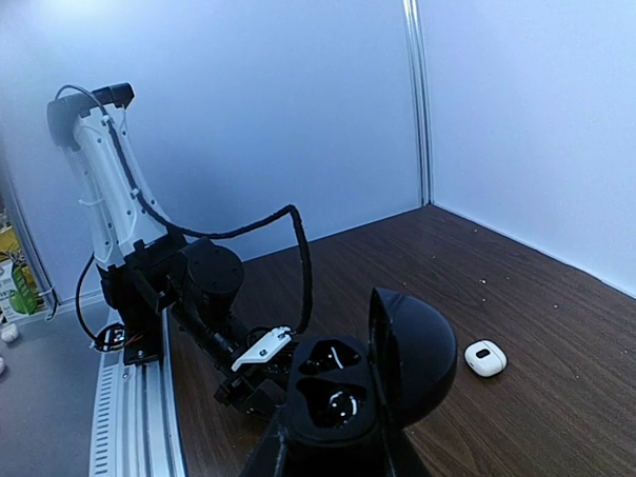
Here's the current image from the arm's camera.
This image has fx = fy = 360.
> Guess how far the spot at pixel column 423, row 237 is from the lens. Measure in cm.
76.3
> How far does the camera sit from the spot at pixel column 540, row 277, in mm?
552
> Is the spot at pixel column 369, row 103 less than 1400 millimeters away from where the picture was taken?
yes
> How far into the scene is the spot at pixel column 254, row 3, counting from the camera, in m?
0.647
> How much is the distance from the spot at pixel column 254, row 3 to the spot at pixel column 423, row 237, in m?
0.637
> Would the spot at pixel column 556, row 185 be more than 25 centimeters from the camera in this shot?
yes
